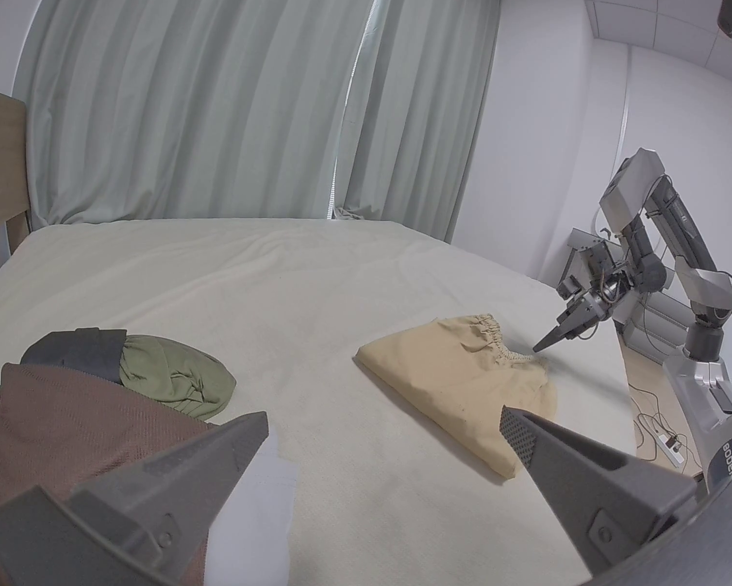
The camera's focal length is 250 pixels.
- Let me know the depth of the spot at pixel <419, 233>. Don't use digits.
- one thousand five hundred forty-eight millimetres
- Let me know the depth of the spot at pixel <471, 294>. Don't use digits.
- six hundred eighty-eight millimetres
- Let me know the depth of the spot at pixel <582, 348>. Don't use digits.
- five hundred seven millimetres
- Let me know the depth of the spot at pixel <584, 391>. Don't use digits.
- three hundred fifty-five millimetres
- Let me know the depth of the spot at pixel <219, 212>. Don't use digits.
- one thousand thirty-two millimetres
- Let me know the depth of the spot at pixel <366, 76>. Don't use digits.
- one thousand ninety-nine millimetres
